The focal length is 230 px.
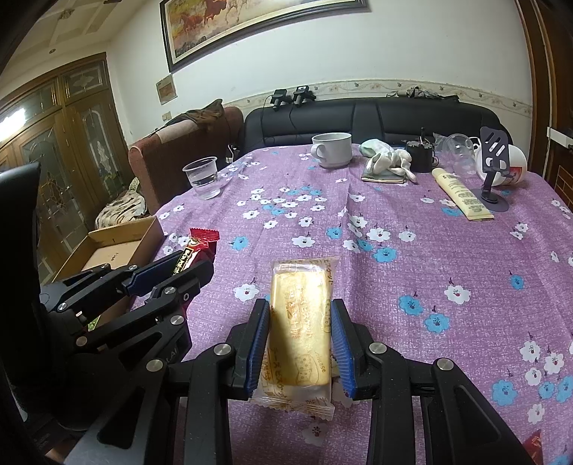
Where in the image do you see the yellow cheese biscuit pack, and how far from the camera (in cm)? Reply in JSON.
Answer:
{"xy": [299, 325], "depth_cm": 11.4}

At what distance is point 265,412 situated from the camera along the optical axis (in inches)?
4.93

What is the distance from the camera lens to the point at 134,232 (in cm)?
35.0

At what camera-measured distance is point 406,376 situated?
0.056m

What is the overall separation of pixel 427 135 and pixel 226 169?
1.170 meters

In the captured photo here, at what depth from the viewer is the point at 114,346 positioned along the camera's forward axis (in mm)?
77

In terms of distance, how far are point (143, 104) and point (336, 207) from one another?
304.0 centimetres

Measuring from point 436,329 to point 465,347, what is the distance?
0.104 ft

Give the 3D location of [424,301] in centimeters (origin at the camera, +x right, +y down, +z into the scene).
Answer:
(12.4, 6.1, 17.4)

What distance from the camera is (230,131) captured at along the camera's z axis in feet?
5.283

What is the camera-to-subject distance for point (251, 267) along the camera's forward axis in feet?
0.848

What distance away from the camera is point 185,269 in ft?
0.469

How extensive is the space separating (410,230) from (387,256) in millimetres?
57

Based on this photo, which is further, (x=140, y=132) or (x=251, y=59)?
(x=140, y=132)

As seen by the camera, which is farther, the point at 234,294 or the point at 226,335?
the point at 234,294

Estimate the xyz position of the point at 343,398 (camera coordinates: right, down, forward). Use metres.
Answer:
(0.038, 0.113, 0.123)

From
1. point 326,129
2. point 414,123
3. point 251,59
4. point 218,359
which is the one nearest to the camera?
point 218,359

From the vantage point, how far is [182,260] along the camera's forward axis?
0.160 metres
